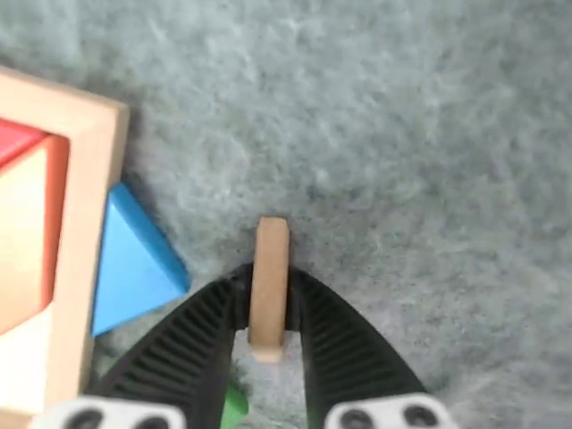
I want to know how far the point at x=366, y=315 is from the camera.
[A] 123 millimeters
[B] 68 millimeters
Answer: [A] 123 millimeters
How far away does the point at x=480, y=307 sit from the point where this was shot?
[A] 227 millimeters
[B] 120 millimeters
[C] 817 millimeters
[D] 431 millimeters
Answer: [B] 120 millimeters
distance camera the point at x=333, y=138
[A] 103 millimeters
[B] 149 millimeters
[C] 71 millimeters
Answer: [A] 103 millimeters
Camera distance of the point at x=261, y=176?
[A] 54 millimeters
[B] 28 millimeters
[C] 107 millimeters
[D] 14 millimeters
Answer: [C] 107 millimeters
